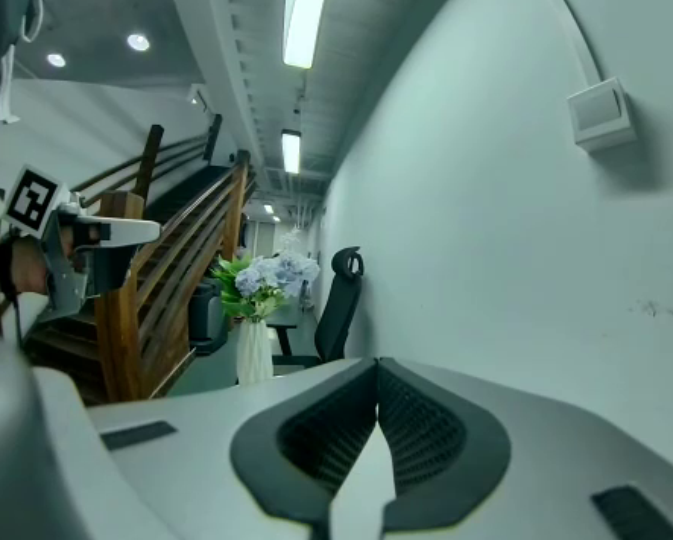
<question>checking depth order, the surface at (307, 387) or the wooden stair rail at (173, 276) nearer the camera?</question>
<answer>The surface at (307, 387) is in front.</answer>
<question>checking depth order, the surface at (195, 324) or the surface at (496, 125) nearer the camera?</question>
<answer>The surface at (496, 125) is in front.</answer>
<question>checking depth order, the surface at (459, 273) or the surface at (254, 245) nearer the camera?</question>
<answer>The surface at (459, 273) is in front.</answer>
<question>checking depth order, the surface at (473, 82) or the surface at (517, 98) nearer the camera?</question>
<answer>The surface at (517, 98) is in front.</answer>
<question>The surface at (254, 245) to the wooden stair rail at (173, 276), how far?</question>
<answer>Estimated: 241.2 cm.</answer>
